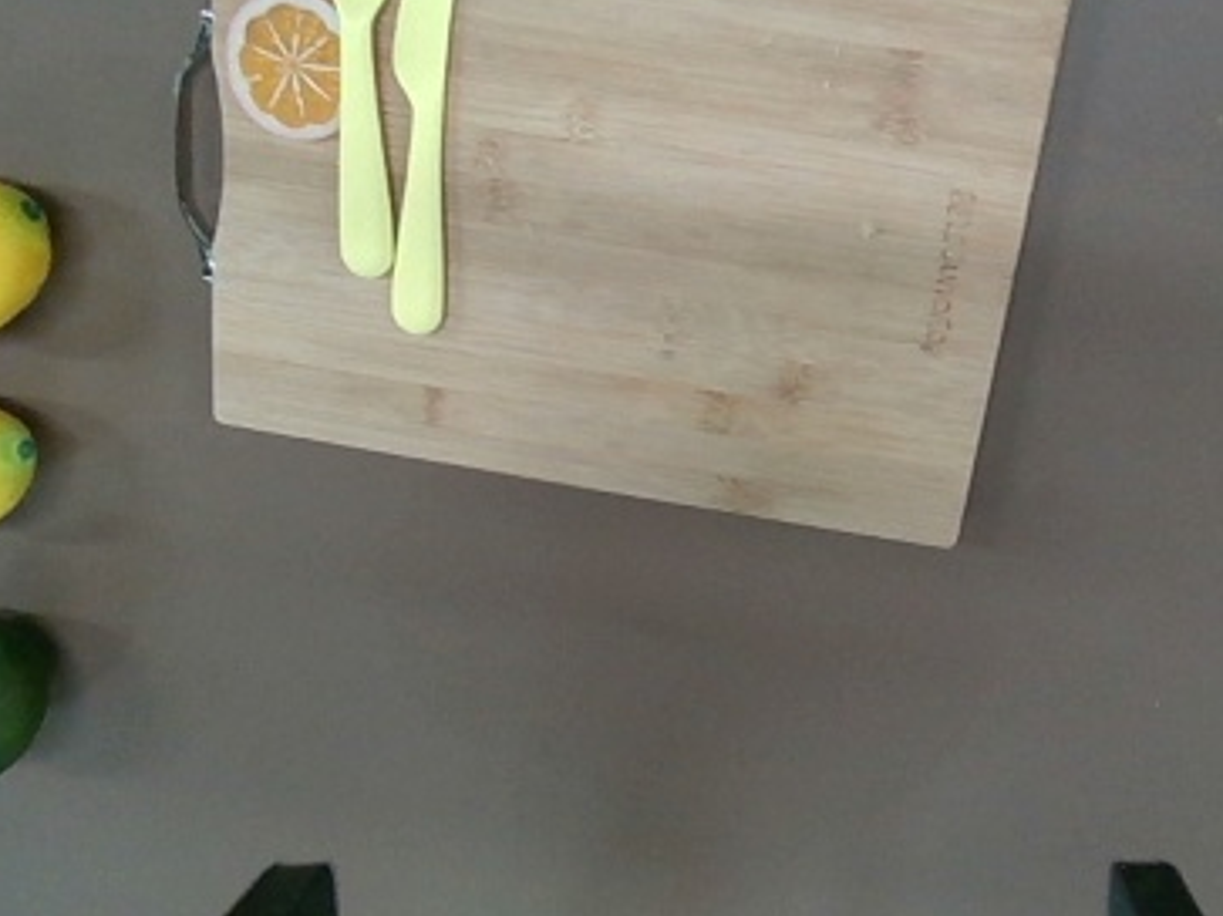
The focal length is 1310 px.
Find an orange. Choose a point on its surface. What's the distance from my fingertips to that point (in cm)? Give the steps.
Where the fingertips would meet: at (727, 891), depth: about 16.4 cm
Orange: at (284, 31), depth: about 50.7 cm
Ahead = object depth - fingertip depth = 50.7 - 16.4 = 34.3 cm
Right of the fingertips: about -19.4 cm
Down from the fingertips: about -20.5 cm
Distance = sqrt(ahead^2 + right^2 + down^2) = sqrt(34.3^2 + (-19.4)^2 + (-20.5)^2) = 44.4 cm
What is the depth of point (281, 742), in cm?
63.6
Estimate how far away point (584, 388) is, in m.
0.55
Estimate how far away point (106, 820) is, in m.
0.66
